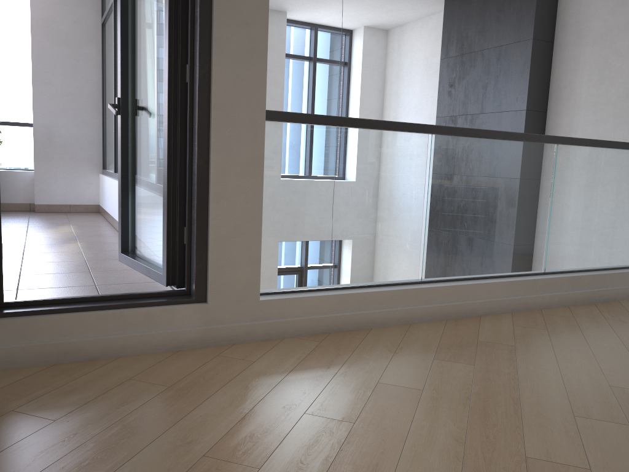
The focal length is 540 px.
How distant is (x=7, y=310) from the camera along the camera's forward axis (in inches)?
85.9

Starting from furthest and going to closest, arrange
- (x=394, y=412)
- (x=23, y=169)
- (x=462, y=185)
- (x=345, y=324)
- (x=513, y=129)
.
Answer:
1. (x=23, y=169)
2. (x=513, y=129)
3. (x=462, y=185)
4. (x=345, y=324)
5. (x=394, y=412)

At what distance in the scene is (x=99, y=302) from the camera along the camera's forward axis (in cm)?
237

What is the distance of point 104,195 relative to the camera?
6492 mm

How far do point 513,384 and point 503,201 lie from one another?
1430 mm

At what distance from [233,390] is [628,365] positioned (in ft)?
5.96

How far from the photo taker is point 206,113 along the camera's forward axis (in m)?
2.40

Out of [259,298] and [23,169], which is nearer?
[259,298]

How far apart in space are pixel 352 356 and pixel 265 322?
457 mm

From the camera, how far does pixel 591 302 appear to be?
3693 millimetres

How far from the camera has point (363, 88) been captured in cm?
859

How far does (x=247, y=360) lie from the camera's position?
7.76 ft

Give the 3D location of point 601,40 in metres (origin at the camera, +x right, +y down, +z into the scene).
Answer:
(2.83, -1.93, 5.37)

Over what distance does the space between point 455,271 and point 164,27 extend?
2066mm

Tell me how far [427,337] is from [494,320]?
607 mm

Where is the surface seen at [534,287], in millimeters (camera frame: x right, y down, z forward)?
(1388, 328, 3443)

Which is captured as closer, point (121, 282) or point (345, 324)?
point (345, 324)

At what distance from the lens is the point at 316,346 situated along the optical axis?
2587 millimetres

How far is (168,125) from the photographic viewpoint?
2.50 metres

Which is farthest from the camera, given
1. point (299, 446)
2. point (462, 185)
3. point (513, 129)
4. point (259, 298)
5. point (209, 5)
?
point (513, 129)

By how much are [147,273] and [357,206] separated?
1.14 m

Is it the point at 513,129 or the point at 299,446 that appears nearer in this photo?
the point at 299,446

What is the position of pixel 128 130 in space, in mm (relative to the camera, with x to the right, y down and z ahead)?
(-1051, -594, 3070)
